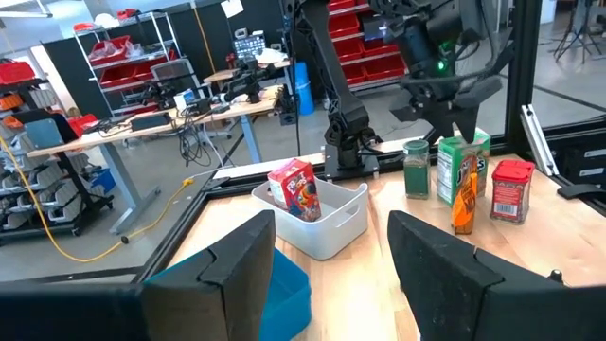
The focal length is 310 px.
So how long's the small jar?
112 millimetres
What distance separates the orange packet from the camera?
457 millimetres
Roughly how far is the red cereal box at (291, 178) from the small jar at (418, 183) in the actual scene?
242 millimetres
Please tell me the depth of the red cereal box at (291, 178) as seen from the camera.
525 millimetres
